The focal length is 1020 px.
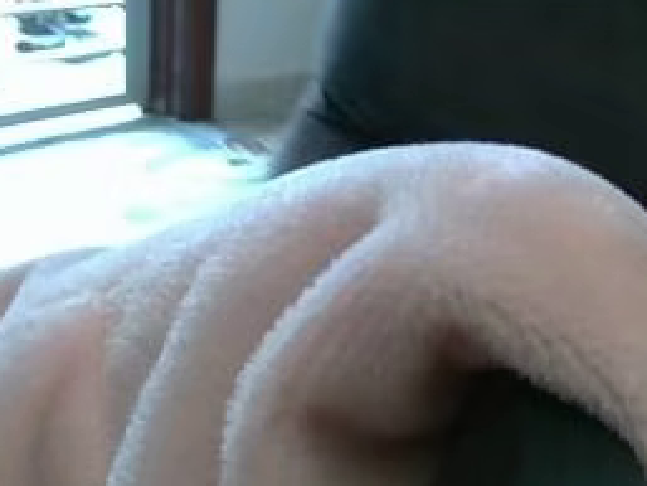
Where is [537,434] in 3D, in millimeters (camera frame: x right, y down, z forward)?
(13, 12, 61)

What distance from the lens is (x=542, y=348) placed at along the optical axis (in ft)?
0.21

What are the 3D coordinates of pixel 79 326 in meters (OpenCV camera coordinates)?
(-0.023, 0.008, 0.104)

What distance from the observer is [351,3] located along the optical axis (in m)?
0.58

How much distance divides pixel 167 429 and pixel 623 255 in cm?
3.7

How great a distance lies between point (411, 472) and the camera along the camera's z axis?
0.230 feet

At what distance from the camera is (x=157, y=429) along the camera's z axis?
0.268 feet

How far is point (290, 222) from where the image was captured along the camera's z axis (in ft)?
0.28

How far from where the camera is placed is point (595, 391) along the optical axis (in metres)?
0.06

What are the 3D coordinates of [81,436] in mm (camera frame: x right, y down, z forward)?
(-22, 18, 96)

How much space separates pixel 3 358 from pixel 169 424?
1.31 inches

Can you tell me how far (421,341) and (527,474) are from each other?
0.041 ft

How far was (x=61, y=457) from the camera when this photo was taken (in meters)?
0.10

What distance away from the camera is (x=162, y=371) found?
3.33 inches

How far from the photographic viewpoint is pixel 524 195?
0.235ft
